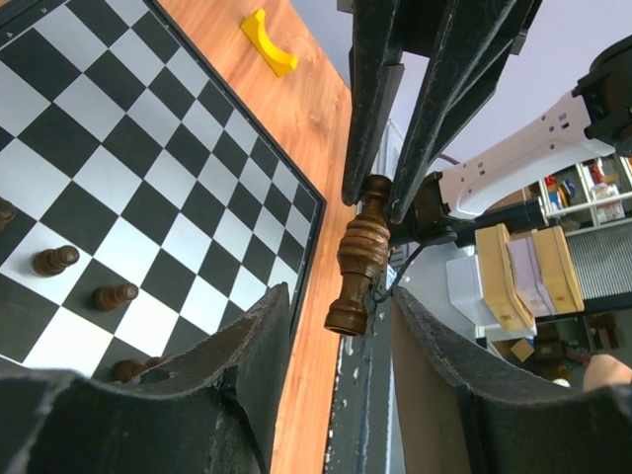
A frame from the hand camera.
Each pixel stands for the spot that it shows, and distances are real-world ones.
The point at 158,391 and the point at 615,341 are 4.755 meters apart.
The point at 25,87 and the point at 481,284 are 0.788 meters apart.
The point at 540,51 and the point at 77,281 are 0.756 meters apart.
